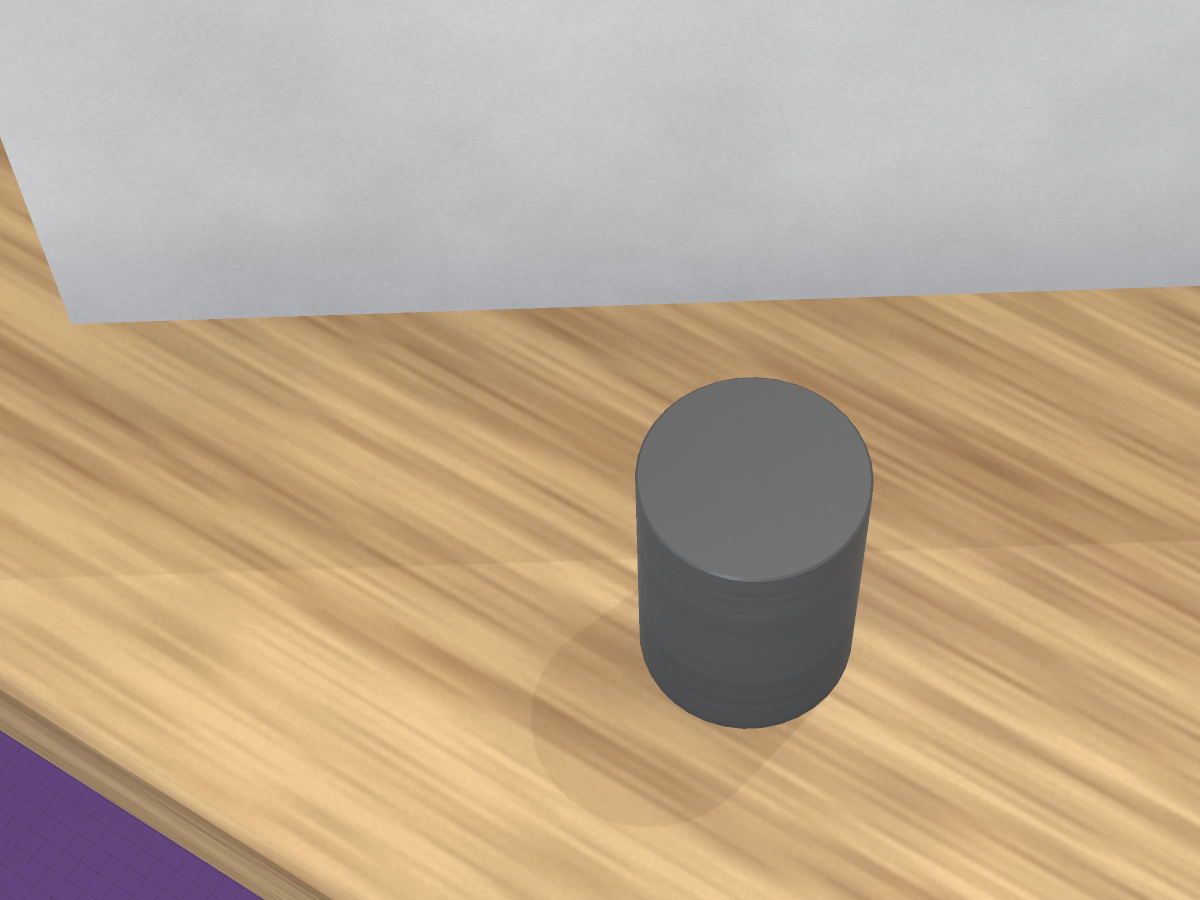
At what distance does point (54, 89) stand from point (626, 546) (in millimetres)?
121

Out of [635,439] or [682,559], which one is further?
[635,439]

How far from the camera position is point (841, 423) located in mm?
363

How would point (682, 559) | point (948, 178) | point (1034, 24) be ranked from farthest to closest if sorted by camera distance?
point (948, 178), point (1034, 24), point (682, 559)

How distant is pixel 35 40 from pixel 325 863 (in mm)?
137

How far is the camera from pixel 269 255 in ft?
1.385

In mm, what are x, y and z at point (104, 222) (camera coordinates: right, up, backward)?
(-85, 39, -413)

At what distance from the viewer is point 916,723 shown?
393 mm

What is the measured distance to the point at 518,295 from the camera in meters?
0.434

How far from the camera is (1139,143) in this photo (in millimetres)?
401

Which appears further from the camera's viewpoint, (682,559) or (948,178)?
(948,178)

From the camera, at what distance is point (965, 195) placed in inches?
16.21

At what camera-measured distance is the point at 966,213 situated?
416 millimetres

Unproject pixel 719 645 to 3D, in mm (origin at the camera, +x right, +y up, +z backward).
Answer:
(18, -30, -369)

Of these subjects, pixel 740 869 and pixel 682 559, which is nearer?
pixel 682 559

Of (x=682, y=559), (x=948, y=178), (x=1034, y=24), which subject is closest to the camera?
(x=682, y=559)

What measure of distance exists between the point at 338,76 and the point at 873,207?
0.096 meters

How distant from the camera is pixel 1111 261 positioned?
429 mm

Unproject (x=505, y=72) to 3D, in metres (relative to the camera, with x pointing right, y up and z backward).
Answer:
(-0.015, 0.060, -0.382)

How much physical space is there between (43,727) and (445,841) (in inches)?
2.94

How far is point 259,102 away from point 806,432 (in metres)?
0.104

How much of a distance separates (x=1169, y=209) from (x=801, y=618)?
0.110 m

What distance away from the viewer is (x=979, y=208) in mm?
415
